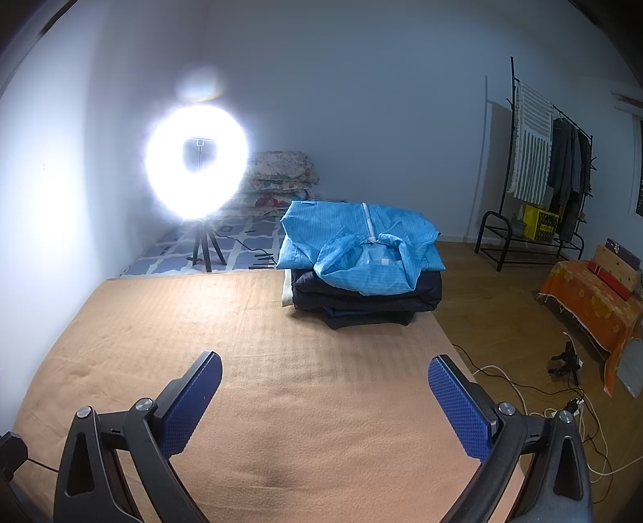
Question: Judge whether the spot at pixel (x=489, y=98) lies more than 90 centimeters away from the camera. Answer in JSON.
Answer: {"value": true}

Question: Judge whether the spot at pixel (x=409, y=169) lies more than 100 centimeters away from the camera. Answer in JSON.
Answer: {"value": true}

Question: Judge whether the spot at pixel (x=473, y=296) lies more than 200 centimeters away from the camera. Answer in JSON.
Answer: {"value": false}

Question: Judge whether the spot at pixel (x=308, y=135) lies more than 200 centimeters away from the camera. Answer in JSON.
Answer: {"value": false}

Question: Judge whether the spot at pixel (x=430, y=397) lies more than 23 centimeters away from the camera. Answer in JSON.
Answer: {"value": true}

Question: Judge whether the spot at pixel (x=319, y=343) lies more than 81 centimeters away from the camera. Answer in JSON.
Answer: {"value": false}

